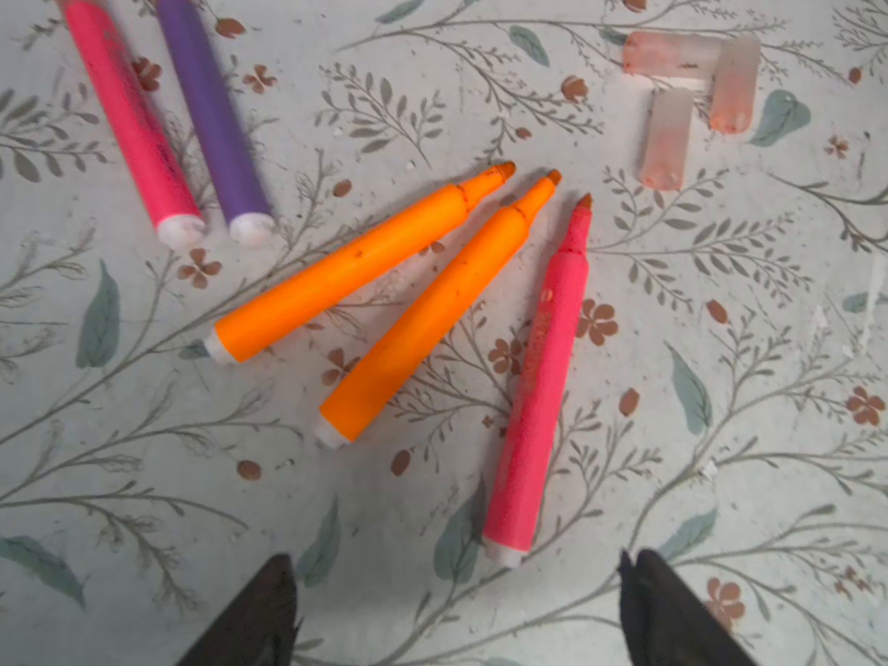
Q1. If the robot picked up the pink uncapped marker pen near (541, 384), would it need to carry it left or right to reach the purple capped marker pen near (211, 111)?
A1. left

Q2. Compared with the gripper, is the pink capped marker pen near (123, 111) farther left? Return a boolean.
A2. true

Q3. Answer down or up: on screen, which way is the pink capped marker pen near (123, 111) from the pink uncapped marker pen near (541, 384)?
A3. up

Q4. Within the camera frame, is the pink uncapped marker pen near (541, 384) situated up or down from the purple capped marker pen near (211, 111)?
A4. down

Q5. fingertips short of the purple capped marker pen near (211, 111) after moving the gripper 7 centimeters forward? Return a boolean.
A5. true

